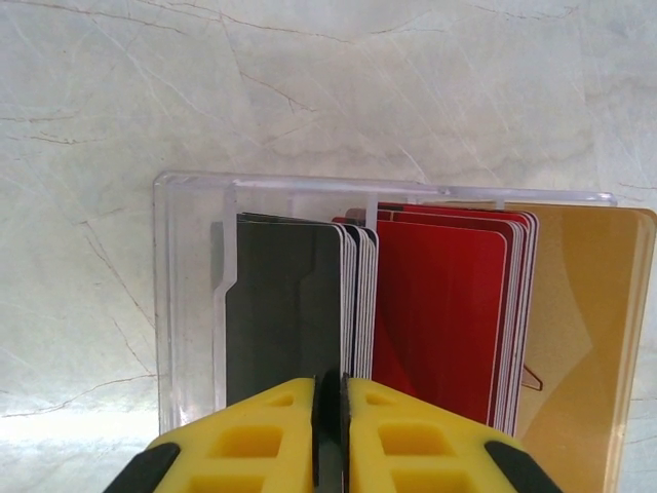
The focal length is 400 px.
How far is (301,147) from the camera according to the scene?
140 mm

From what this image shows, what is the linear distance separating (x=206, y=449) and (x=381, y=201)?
4.33 inches

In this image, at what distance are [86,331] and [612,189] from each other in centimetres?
23.3

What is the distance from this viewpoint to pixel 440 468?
5.7 centimetres

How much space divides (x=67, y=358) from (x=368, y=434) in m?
0.106

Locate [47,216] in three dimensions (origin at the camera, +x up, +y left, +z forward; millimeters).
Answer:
(9, 81, 118)

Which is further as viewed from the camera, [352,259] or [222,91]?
[222,91]

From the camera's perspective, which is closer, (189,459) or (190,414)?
(189,459)

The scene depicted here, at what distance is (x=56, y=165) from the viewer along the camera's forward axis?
117mm

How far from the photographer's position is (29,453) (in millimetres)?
125

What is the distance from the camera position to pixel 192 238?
133 mm

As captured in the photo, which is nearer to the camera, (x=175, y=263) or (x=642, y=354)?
(x=175, y=263)

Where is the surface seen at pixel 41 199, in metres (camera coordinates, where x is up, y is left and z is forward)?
(0.014, 0.082, 0.117)

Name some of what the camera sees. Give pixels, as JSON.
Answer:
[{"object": "clear case", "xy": [190, 309]}, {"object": "black card", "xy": [282, 298]}]

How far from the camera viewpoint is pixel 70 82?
11.5 cm

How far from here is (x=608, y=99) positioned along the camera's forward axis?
0.610ft

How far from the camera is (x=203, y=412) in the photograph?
0.142m
